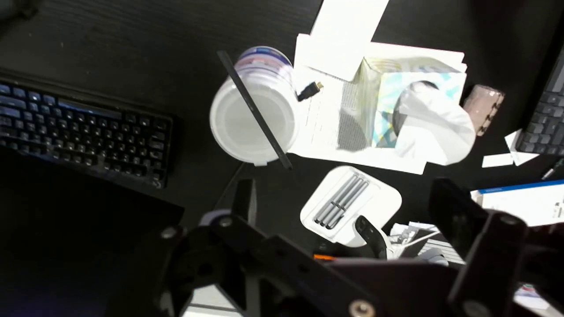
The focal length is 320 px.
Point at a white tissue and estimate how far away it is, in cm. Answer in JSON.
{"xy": [437, 115], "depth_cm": 38.2}
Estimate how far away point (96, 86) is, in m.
0.565
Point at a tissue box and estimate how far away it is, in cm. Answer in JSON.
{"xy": [386, 75], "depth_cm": 43.1}
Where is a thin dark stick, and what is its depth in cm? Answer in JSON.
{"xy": [224, 57], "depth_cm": 33.4}
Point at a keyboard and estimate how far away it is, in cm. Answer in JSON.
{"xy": [90, 132], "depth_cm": 56.3}
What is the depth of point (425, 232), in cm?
72.5
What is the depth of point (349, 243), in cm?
74.2
